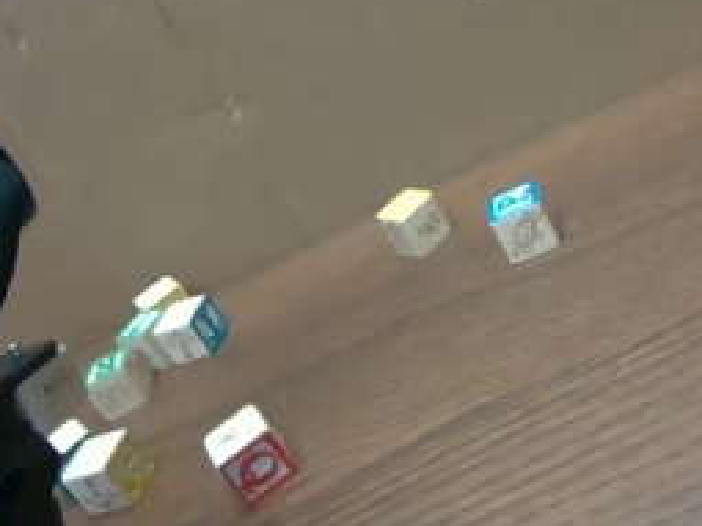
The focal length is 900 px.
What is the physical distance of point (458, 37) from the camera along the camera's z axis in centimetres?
59.1

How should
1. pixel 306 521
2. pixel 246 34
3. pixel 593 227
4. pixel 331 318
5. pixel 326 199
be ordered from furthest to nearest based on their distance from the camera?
pixel 326 199 > pixel 246 34 > pixel 331 318 > pixel 593 227 > pixel 306 521

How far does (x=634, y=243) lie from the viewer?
452 mm

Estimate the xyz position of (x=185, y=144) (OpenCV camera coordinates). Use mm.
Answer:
(-116, -85, 648)

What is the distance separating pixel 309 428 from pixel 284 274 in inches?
7.67

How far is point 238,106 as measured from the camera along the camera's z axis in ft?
2.06

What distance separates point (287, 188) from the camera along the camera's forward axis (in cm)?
65.8

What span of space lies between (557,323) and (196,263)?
0.34 m

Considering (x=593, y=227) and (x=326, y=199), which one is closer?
(x=593, y=227)

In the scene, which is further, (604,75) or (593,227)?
(604,75)

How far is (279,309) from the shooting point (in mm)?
612

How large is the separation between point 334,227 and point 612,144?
22.0cm

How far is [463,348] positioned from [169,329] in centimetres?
22.2

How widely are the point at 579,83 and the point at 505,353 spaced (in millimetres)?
249

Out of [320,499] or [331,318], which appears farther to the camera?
[331,318]

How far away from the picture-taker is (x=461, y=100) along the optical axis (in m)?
0.61

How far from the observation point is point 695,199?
45.4 centimetres

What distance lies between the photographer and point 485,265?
20.36 inches

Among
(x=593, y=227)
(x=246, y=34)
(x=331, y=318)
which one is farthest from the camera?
(x=246, y=34)

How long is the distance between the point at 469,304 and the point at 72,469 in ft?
0.75

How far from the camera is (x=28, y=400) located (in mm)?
362

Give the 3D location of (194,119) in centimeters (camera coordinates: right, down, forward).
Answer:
(-10.9, -10.2, 63.7)

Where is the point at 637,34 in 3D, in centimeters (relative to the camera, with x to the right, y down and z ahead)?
(19.5, -15.5, 58.1)
